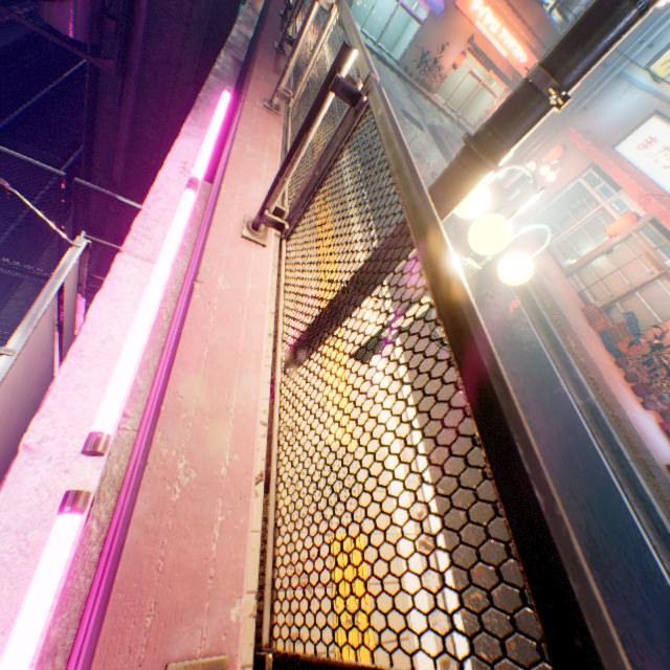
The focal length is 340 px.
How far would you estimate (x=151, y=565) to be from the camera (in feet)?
3.94

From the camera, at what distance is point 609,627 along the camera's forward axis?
1.56 ft

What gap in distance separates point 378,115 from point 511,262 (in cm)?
189

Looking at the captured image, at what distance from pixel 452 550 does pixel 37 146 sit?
1732 centimetres

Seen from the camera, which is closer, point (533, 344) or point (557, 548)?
point (557, 548)

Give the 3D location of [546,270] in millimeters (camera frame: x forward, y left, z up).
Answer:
(12555, -7945, 2413)

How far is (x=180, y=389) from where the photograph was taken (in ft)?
5.26

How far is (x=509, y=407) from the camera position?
2.18 ft

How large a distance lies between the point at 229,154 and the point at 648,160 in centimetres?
1635

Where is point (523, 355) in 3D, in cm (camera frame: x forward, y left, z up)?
(738, -416, -45)

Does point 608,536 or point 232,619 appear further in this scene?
point 608,536

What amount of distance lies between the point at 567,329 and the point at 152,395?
1097 centimetres

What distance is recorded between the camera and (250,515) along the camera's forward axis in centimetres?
148

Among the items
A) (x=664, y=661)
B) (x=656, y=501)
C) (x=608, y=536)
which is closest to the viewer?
(x=664, y=661)

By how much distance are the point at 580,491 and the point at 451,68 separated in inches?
1030

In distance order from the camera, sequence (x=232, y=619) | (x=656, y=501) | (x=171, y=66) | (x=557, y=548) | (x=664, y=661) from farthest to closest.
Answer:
1. (x=171, y=66)
2. (x=656, y=501)
3. (x=664, y=661)
4. (x=232, y=619)
5. (x=557, y=548)

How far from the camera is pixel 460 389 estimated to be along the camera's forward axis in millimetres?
780

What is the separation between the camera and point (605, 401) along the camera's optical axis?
26.3 ft

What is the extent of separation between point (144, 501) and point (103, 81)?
9440 mm

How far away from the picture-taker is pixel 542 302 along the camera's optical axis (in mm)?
9828

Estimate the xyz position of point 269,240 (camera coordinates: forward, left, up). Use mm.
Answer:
(2625, 513, 742)

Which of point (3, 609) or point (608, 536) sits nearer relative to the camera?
point (3, 609)

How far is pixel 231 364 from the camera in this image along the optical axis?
183cm
